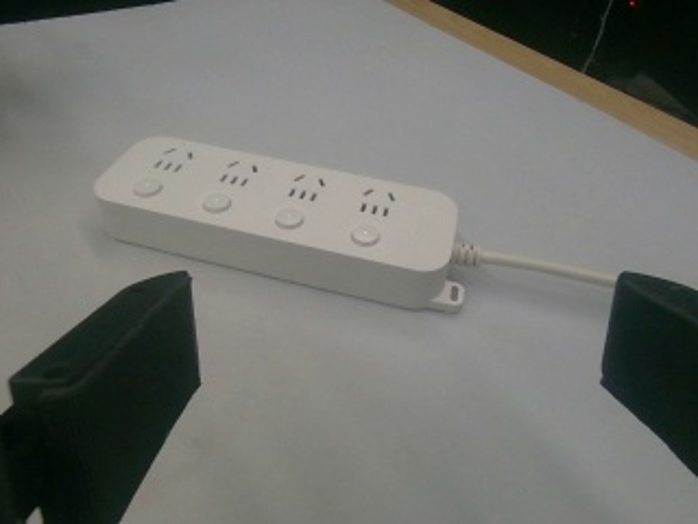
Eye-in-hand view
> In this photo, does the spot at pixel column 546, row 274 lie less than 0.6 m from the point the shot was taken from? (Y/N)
Y.
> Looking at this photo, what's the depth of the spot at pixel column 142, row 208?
Roughly 0.256 m.
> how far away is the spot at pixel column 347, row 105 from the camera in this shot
Roughly 0.410 m.
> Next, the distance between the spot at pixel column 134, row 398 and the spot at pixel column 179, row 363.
Roughly 0.014 m.
